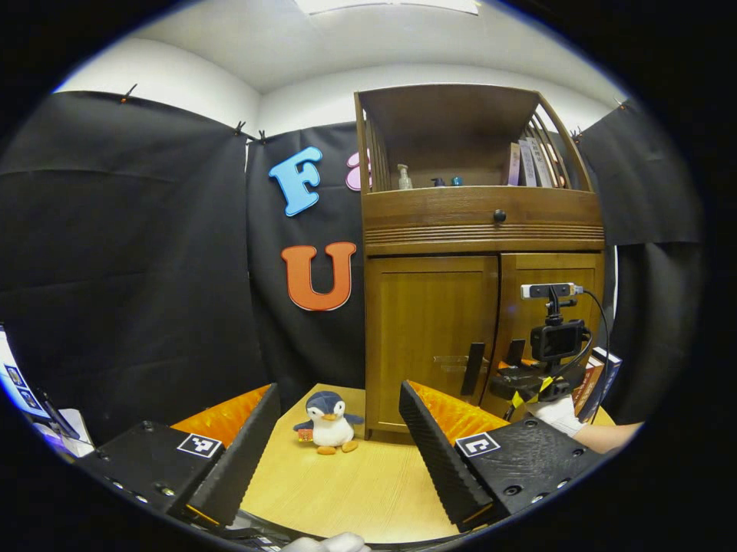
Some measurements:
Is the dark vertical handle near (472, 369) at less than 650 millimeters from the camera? yes
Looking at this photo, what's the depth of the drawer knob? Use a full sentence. The estimated depth of the drawer knob from the camera is 390 millimeters.
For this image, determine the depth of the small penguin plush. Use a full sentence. The camera is separated from the small penguin plush by 479 millimeters.
